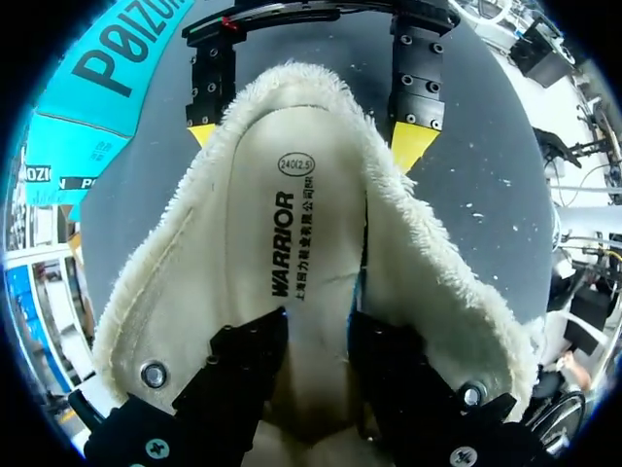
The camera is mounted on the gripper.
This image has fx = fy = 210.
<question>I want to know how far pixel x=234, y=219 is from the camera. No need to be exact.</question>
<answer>99 millimetres</answer>
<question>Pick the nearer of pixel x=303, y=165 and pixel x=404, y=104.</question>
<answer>pixel x=404, y=104</answer>
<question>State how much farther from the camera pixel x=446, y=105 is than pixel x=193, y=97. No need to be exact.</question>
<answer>24 millimetres</answer>
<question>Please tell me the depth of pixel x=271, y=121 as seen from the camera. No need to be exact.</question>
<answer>91 millimetres</answer>
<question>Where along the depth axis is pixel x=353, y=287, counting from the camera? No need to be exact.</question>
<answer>99 millimetres</answer>
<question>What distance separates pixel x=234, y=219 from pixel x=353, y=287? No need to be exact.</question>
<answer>69 millimetres</answer>
